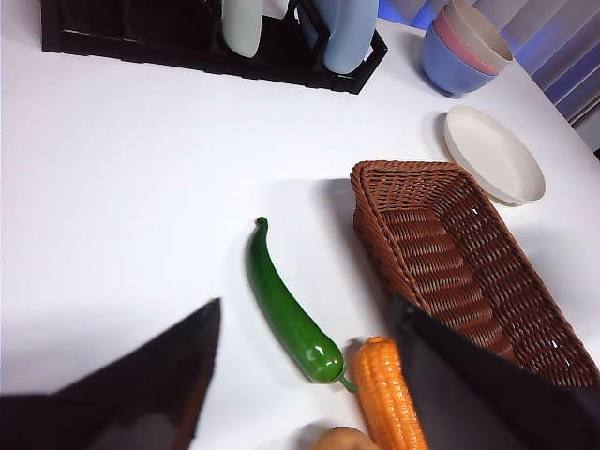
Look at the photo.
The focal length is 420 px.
I'm checking: the white plate at pixel 492,164 further than 1000 mm from the camera? no
Depth estimate for point 46,184, please. 347 mm
which is deeper point 334,145 or the cucumber at pixel 286,309 point 334,145
How far from the cucumber at pixel 286,309 is the basket at pixel 459,262? 253 mm
what is distance between the white plate at pixel 492,164 and point 46,184 646 mm
Relative to point 80,340, how far back does the basket at pixel 459,262 sit? 209 mm
